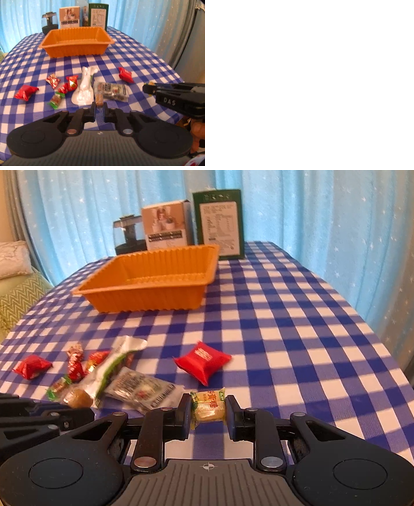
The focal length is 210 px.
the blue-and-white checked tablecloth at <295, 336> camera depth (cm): 29.8
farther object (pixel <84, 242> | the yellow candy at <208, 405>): pixel <84, 242>
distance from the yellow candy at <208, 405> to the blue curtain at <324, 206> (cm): 92.0
